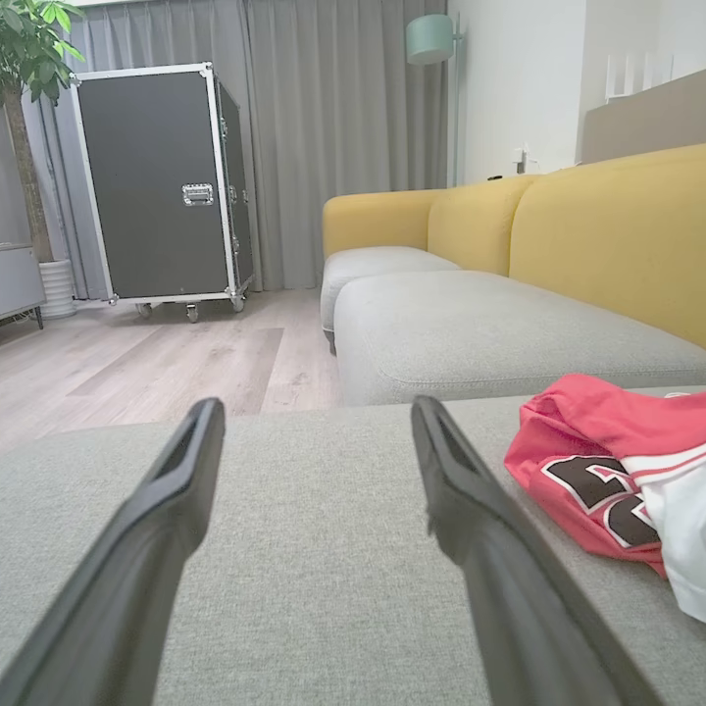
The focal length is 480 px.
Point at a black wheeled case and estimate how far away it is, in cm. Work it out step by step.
Position in the image: (157, 186)
Opposite edges: (151, 68), (178, 303)
Size in the image = √((178 - 151)² + (303 - 68)²) = 237 px
True size ≈ 119.0 cm
Depth = focal length · true size / size in the image = 480 · 119.0 / 237 = 241.0 cm
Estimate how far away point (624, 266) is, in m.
1.05
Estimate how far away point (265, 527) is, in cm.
31.3
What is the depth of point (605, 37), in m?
1.68
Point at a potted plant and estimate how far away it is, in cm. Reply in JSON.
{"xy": [1, 38], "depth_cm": 253.7}
